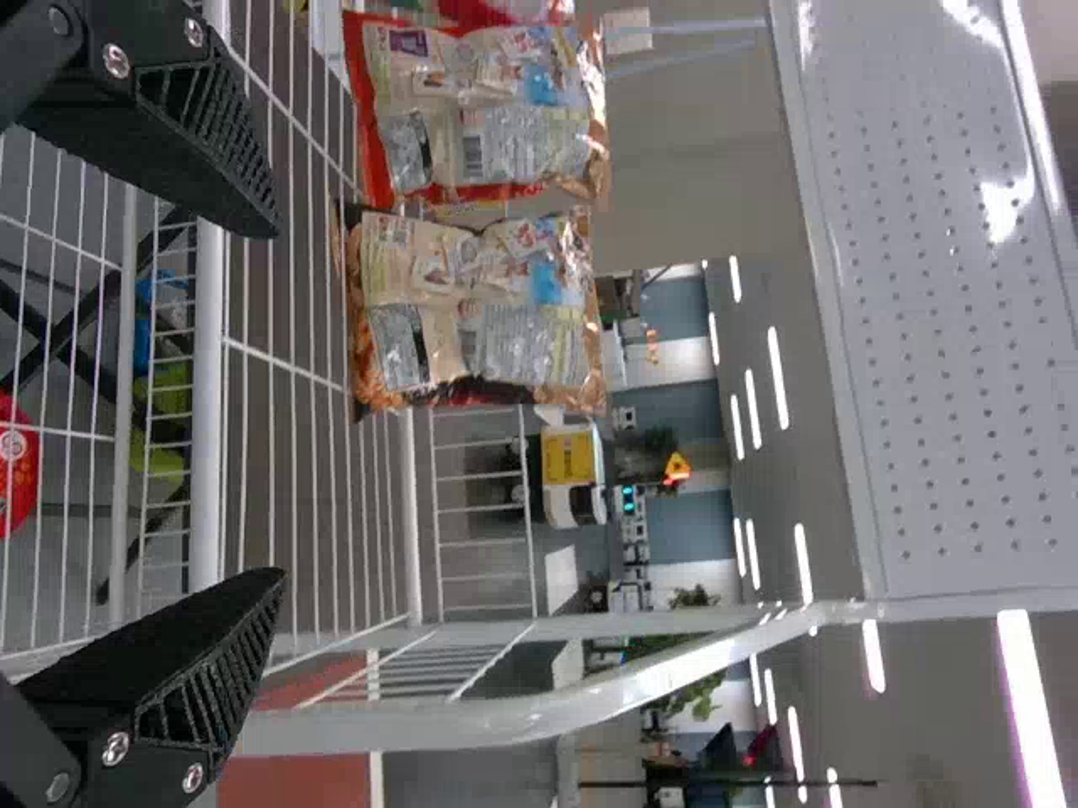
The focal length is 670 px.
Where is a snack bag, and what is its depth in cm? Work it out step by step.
Location: (484, 113)
Endpoints: (361, 110), (603, 99)
Apparent size = √((603 − 361)² + (110 − 99)²) = 242 px
Real size ≈ 19.7 cm
Depth = focal length × real size / apparent size = 670 × 19.7 / 242 = 54.5 cm
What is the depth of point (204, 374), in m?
0.309
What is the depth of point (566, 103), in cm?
53.3
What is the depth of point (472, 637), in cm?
51.0
